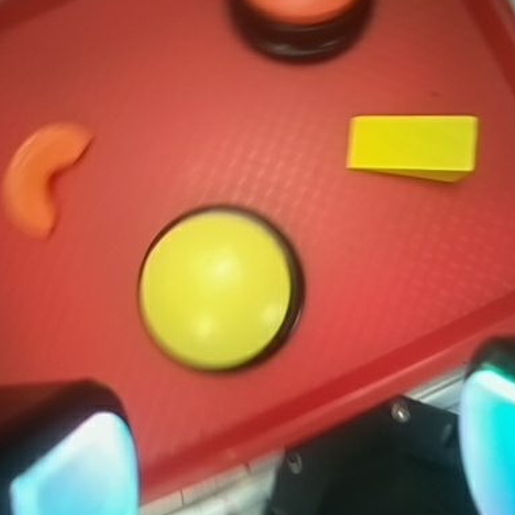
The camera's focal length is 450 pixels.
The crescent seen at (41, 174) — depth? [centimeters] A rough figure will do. 24 cm
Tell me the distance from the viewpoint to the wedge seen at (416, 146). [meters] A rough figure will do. 0.24 m
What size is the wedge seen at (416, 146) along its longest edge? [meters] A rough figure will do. 0.07 m
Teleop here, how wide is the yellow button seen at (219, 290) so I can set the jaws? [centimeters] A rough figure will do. 8 cm
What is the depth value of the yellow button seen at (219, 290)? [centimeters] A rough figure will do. 21 cm
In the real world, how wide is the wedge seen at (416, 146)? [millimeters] 33 mm
